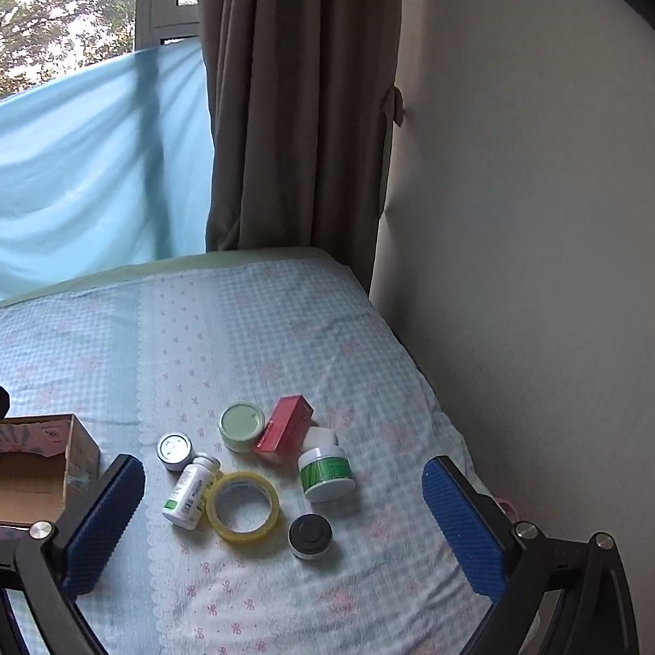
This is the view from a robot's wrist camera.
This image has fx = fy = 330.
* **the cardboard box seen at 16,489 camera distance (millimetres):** 392
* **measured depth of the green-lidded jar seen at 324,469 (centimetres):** 40.3
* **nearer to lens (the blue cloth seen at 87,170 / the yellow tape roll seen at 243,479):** yellow tape roll
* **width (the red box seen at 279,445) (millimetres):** 59
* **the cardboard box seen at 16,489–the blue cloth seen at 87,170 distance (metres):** 0.888
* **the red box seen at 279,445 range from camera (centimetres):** 44.2
